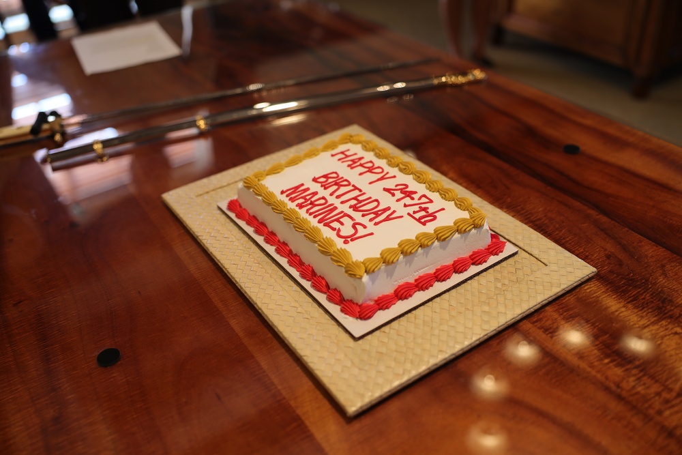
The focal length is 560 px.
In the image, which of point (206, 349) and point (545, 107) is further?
point (545, 107)

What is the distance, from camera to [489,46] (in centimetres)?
317

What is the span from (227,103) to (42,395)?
87cm

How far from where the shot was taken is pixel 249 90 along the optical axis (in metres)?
1.44

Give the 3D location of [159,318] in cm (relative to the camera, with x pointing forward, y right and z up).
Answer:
(83, -27, -13)

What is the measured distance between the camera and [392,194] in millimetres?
906

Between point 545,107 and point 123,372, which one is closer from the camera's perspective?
point 123,372

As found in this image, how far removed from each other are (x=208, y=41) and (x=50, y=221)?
901mm

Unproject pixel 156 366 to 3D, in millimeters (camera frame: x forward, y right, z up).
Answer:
(756, -248, -187)

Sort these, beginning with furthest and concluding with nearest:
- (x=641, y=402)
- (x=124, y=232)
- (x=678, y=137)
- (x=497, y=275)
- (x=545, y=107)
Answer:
(x=678, y=137) → (x=545, y=107) → (x=124, y=232) → (x=497, y=275) → (x=641, y=402)

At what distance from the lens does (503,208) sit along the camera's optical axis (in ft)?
3.26

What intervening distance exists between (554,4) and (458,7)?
0.45 metres

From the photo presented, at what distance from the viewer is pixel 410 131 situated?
4.09ft

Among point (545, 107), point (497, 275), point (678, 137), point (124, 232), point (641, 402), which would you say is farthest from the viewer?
point (678, 137)

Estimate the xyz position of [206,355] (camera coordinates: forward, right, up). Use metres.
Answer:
(0.77, -0.18, -0.17)

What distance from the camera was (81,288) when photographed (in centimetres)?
90

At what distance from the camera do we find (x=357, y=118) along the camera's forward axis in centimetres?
131

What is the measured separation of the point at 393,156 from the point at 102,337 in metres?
0.56

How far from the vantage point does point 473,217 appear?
0.85m

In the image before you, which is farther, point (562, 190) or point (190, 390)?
point (562, 190)

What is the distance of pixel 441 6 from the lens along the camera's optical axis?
2.75 metres

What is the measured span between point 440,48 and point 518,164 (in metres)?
2.18

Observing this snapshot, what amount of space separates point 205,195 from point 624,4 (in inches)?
83.4
